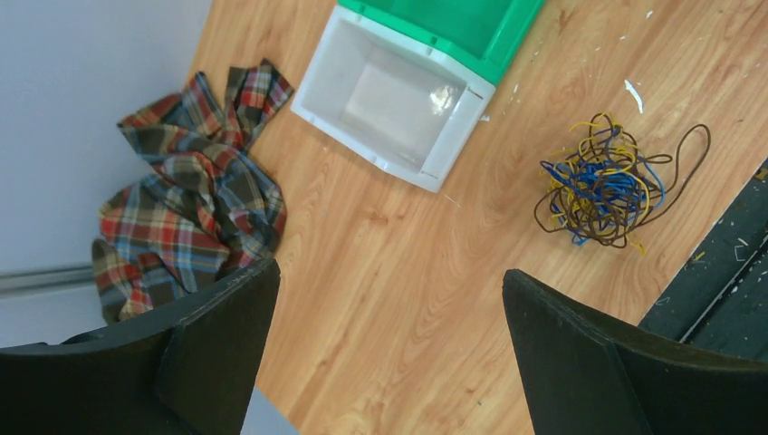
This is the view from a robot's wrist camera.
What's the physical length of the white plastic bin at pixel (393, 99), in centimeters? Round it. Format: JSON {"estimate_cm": 18}
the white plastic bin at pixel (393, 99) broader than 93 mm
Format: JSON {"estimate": true}
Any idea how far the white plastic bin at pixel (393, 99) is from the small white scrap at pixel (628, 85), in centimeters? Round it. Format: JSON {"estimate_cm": 24}
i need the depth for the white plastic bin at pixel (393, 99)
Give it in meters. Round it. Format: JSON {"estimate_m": 0.46}
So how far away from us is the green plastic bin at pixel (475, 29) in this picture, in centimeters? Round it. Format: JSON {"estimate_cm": 41}
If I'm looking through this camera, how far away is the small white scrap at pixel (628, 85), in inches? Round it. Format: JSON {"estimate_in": 14}
